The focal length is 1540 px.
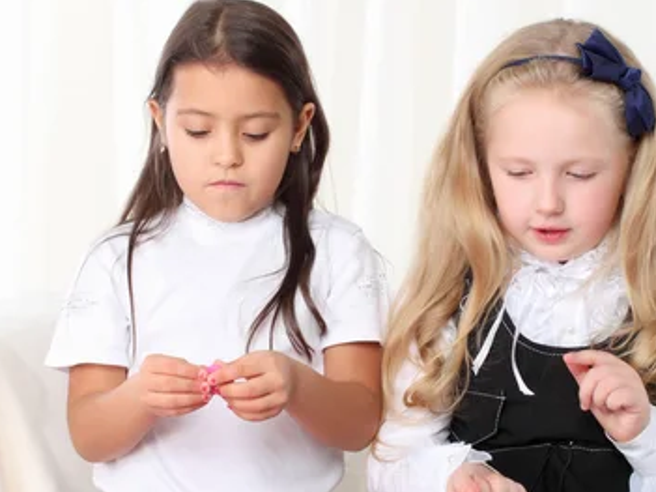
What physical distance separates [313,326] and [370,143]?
994 millimetres

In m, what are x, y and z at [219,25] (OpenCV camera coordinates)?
(-0.13, -0.26, 1.80)

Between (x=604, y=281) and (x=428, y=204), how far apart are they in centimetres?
24

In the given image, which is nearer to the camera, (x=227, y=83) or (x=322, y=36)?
(x=227, y=83)

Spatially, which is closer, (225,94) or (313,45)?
(225,94)

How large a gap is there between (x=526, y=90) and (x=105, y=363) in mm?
582

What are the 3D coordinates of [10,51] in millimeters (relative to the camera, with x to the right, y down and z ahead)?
(-625, -383, 3069)

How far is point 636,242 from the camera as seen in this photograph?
1.71 metres

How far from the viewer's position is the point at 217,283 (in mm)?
1844

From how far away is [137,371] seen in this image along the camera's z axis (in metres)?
1.80

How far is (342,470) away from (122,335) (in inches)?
12.2

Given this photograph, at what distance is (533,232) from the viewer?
1708 mm

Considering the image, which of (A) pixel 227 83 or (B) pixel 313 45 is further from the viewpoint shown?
(B) pixel 313 45

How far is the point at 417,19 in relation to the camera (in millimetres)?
2822

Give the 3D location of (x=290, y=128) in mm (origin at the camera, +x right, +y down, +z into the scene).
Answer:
(-44, -138, 1812)

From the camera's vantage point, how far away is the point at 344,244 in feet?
6.18

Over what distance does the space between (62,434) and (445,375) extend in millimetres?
574

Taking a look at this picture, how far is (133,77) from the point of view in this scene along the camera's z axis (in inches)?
117

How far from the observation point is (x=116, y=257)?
188 centimetres

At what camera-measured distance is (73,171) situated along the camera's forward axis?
3032 mm

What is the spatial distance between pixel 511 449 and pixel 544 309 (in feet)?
0.54
